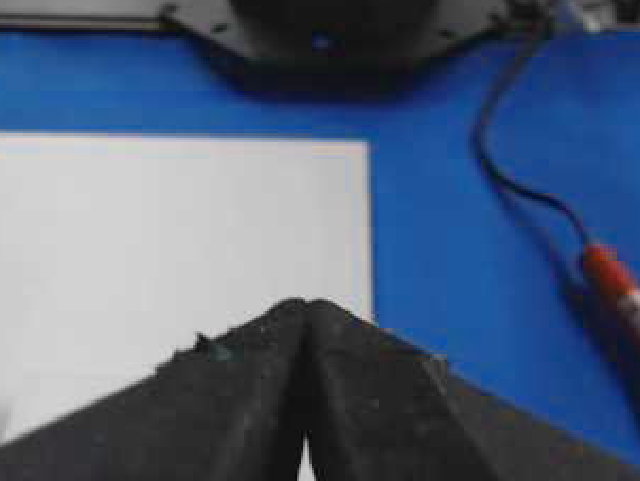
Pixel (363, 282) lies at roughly 0.611 m from the camera.
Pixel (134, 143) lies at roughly 0.711 m from the camera.
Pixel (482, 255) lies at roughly 0.634 m from the camera.
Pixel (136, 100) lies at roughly 0.751 m from the camera.
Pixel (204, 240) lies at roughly 0.635 m from the camera.
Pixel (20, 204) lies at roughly 0.658 m from the camera.
